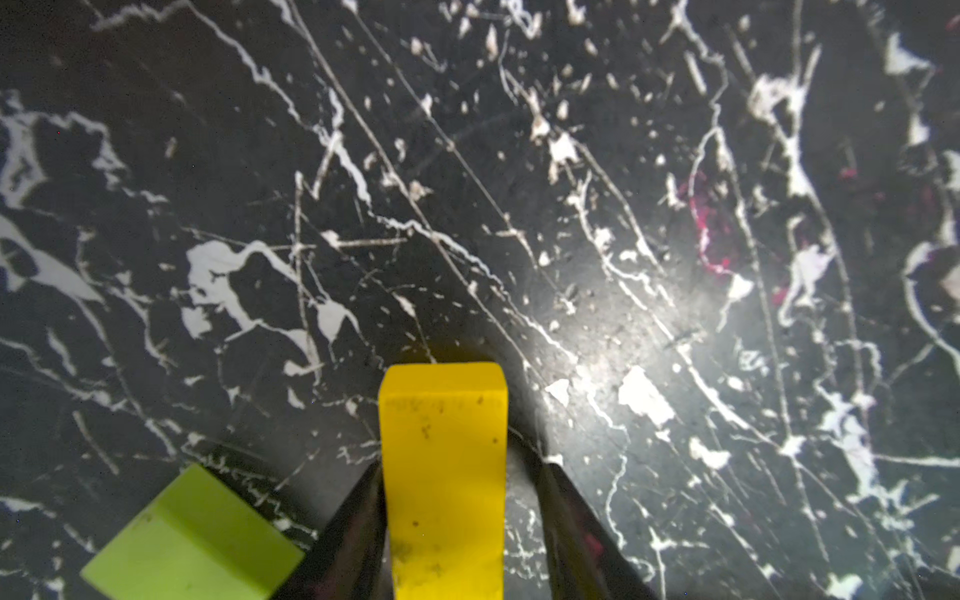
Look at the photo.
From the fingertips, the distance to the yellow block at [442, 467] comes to 2.1 centimetres.
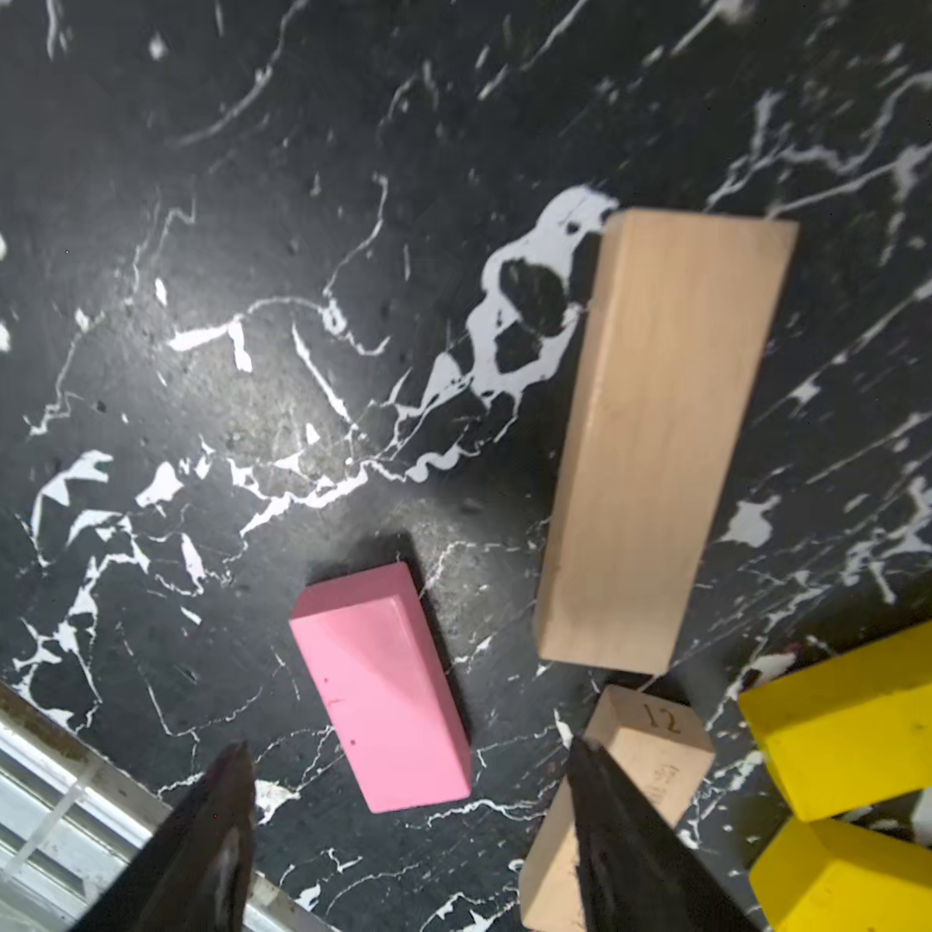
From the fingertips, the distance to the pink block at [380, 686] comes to 3.4 centimetres.
